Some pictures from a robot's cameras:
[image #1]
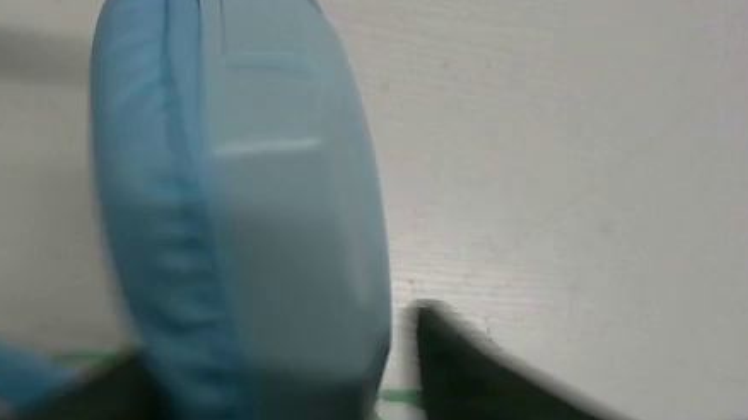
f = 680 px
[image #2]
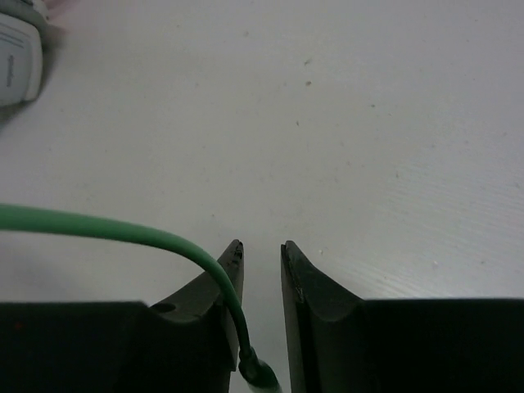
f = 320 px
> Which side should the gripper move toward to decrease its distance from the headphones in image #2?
left
